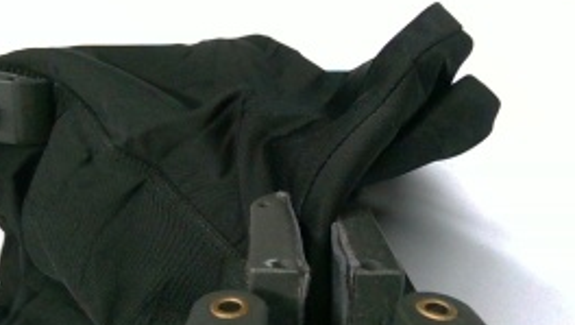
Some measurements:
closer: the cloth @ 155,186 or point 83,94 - the cloth @ 155,186
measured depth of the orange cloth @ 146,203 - not in frame
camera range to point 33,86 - 0.161 meters
